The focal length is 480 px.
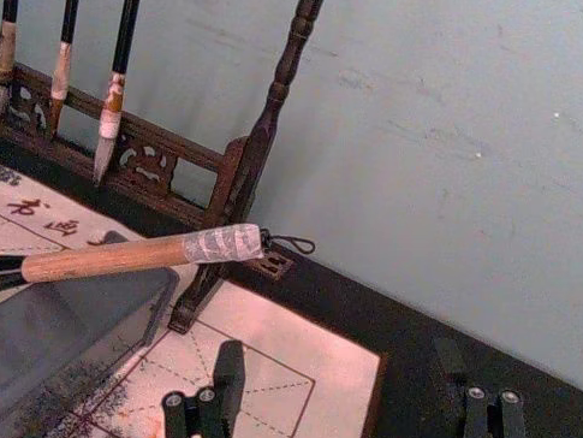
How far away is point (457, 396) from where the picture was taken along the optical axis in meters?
0.140

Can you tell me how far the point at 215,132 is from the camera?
44.5 centimetres

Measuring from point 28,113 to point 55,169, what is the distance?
0.306 feet

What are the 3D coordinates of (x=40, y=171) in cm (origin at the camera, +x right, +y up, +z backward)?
(-22.1, 4.2, -42.5)

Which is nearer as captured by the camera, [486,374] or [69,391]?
[69,391]

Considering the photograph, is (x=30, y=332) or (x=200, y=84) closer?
(x=30, y=332)

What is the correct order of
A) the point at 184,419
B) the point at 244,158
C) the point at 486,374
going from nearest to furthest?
the point at 184,419 → the point at 244,158 → the point at 486,374

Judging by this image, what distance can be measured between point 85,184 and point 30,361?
0.256 m

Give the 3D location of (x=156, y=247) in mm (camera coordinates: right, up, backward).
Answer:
(-58, -12, -207)

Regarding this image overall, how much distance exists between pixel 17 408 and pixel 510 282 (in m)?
0.367

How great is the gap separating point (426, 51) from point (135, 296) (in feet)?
0.900

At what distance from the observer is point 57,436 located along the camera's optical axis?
241 mm

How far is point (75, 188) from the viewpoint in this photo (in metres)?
0.419

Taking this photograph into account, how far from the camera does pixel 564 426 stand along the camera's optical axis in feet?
1.199

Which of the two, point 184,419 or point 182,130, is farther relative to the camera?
point 182,130

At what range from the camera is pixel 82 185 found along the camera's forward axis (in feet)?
1.398

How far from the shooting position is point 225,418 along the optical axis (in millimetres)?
138

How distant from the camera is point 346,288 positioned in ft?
1.422

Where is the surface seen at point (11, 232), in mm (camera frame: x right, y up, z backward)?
(-202, -10, -351)

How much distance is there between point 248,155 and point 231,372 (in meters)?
0.182

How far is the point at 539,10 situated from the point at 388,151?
0.151 metres

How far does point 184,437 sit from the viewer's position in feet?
0.426

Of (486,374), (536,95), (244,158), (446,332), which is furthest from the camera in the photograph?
(446,332)
